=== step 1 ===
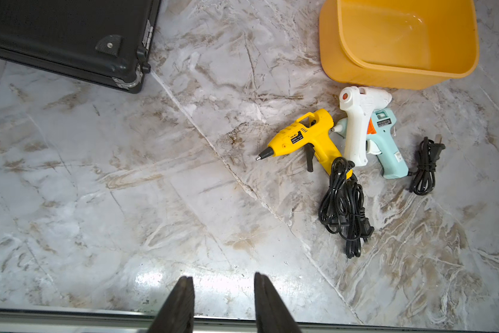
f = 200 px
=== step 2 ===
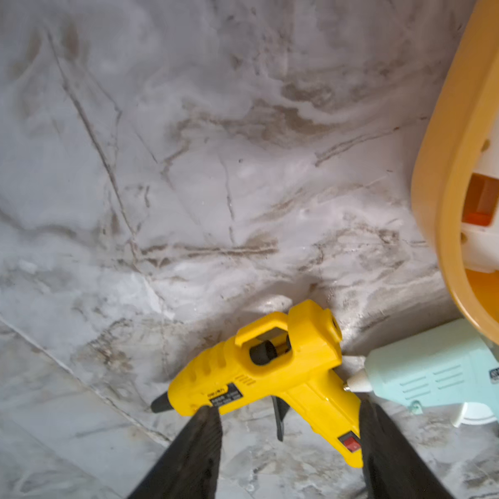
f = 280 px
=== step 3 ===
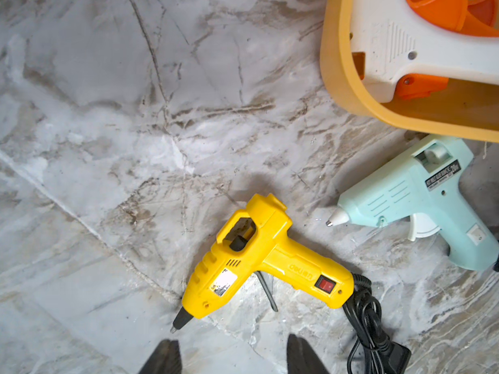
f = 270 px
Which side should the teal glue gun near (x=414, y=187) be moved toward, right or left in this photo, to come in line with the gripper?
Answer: Left
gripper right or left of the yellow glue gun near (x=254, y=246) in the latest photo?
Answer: Left
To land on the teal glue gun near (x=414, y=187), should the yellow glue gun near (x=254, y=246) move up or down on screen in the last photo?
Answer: Up
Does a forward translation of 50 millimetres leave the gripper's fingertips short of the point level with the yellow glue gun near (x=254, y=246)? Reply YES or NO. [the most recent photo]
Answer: YES
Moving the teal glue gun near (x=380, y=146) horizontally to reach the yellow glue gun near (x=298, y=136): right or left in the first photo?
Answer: Left
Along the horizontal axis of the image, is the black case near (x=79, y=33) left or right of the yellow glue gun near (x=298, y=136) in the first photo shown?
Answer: Left
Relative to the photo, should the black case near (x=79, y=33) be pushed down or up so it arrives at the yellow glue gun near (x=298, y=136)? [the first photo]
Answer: Down
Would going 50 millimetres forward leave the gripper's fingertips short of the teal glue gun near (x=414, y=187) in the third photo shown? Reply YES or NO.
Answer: YES
